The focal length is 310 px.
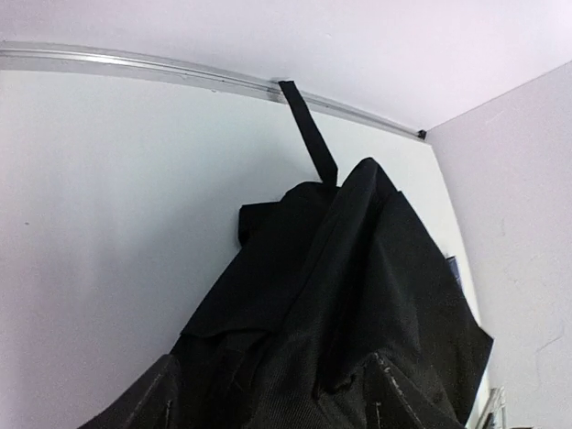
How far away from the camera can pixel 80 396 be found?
15.0 centimetres

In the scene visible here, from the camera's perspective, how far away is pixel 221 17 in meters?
0.266

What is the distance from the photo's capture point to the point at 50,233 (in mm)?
171

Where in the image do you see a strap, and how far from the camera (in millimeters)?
[312, 134], 386 millimeters

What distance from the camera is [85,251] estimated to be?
0.186 metres

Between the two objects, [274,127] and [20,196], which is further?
[274,127]

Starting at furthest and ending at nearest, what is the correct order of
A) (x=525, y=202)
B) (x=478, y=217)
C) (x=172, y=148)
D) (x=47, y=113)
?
(x=478, y=217) → (x=525, y=202) → (x=172, y=148) → (x=47, y=113)

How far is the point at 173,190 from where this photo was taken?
0.809ft

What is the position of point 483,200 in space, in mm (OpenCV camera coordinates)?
(496, -34, 677)

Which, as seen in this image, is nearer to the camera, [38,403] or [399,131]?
[38,403]

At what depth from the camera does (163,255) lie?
8.85 inches

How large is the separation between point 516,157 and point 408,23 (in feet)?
1.621

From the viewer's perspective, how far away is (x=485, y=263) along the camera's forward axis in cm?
68.1

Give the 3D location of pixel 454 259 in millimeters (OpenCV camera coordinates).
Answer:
(342, 92, 568)

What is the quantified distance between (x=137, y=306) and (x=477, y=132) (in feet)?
2.632

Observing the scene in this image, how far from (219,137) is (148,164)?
0.083m

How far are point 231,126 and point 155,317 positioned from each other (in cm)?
20.0

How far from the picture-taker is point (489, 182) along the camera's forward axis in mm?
664
